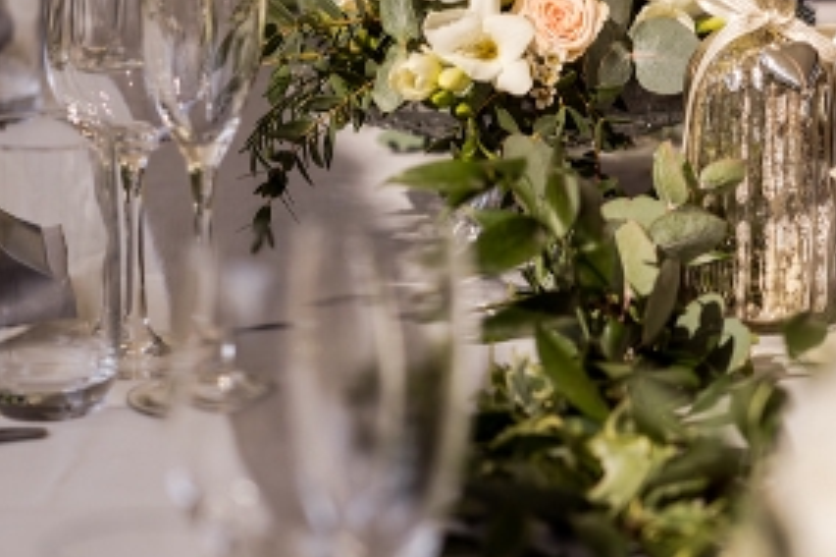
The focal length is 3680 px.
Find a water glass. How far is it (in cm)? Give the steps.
Location: (39, 269)
Edges: (30, 116), (48, 419)
Size in pixels = √((48 - 30)² + (419 - 116)²) = 304 px
True size ≈ 12.1 cm
Distance = focal length × true size / size in pixels = 3680 × 12.1 / 304 = 146.5 cm
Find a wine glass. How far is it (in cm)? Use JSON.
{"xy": [201, 89], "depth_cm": 148.4}
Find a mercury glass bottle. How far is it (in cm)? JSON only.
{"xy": [769, 139], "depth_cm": 147.7}
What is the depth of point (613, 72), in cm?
152.1
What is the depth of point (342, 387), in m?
1.17
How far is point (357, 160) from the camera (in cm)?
172.8
